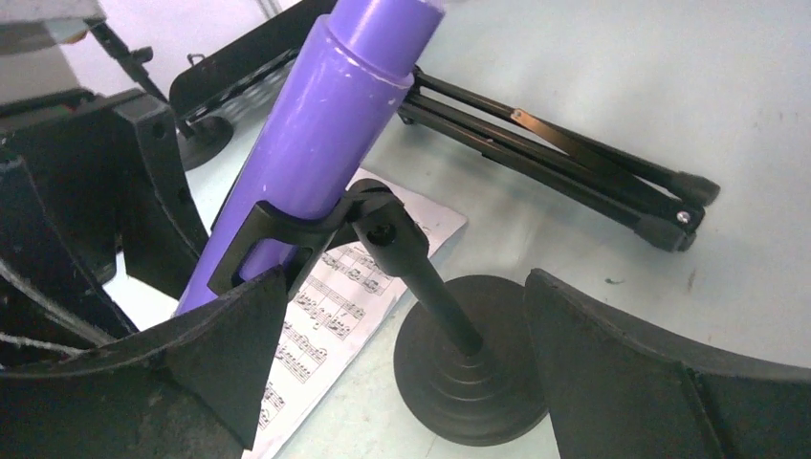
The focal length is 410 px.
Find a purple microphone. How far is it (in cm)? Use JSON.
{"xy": [350, 80], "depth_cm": 10.7}
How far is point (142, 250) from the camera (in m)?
0.193
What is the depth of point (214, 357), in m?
0.093
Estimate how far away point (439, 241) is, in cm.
35.3
